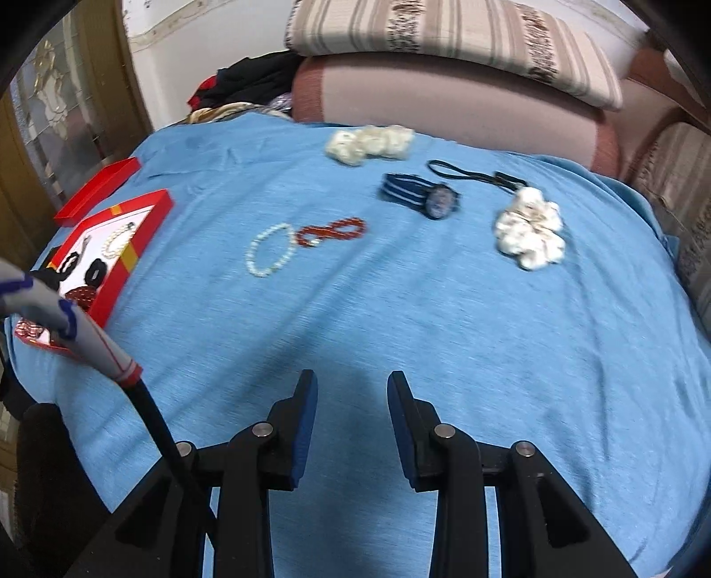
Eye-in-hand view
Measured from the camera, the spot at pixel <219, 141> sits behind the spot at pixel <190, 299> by 23.5 cm.
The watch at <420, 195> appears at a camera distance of 26.4 cm.
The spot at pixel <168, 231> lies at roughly 28.9 cm from the camera.
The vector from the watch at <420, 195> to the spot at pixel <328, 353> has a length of 18.9 cm.
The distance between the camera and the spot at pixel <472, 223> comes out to 26.6 cm.
